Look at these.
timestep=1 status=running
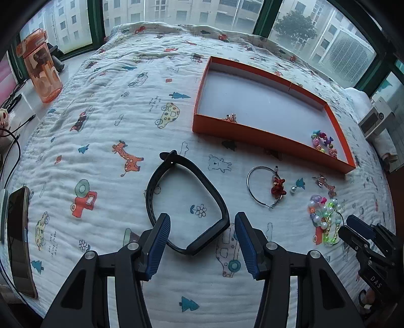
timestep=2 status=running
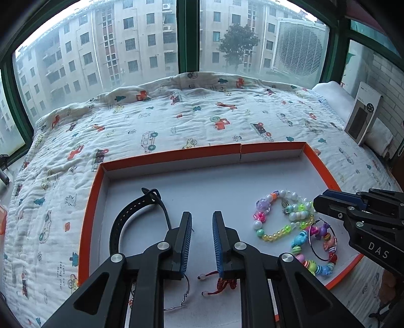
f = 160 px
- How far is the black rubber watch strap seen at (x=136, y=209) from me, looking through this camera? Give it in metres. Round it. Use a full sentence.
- Along the camera's viewing axis, the black rubber watch strap seen at (x=136, y=209) is 0.16m out.
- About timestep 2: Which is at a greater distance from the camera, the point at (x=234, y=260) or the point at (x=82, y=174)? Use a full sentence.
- Looking at the point at (x=234, y=260) and the point at (x=82, y=174), the one further back is the point at (x=82, y=174).
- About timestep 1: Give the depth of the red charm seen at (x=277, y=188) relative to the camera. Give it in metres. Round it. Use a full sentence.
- The range from the camera to the red charm seen at (x=277, y=188) is 0.16m.
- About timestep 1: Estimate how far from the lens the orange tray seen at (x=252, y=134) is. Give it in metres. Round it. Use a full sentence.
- The camera sees the orange tray seen at (x=252, y=134) at a depth of 0.17m.
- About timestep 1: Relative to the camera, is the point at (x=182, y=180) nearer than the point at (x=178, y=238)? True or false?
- False.
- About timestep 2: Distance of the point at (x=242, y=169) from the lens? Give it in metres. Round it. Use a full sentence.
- Along the camera's viewing axis, the point at (x=242, y=169) is 0.20m out.
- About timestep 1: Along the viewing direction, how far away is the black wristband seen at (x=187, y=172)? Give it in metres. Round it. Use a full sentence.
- Along the camera's viewing axis, the black wristband seen at (x=187, y=172) is 0.16m out.
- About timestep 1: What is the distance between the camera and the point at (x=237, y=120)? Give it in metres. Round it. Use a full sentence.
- The distance from the camera to the point at (x=237, y=120) comes out to 0.21m.
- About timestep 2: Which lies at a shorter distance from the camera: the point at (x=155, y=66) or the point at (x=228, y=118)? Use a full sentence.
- Out of the point at (x=155, y=66) and the point at (x=228, y=118), closest to the camera is the point at (x=228, y=118).
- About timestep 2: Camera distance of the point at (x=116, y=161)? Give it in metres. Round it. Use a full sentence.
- As far as I can tell, the point at (x=116, y=161) is 0.17m from the camera.
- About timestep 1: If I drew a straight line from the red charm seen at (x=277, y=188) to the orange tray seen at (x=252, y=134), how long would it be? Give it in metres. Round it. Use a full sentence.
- The actual distance between the red charm seen at (x=277, y=188) and the orange tray seen at (x=252, y=134) is close to 0.07m.
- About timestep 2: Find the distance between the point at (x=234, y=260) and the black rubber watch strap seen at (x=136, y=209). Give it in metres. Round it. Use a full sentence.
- From the point at (x=234, y=260) to the black rubber watch strap seen at (x=136, y=209) it is 0.12m.
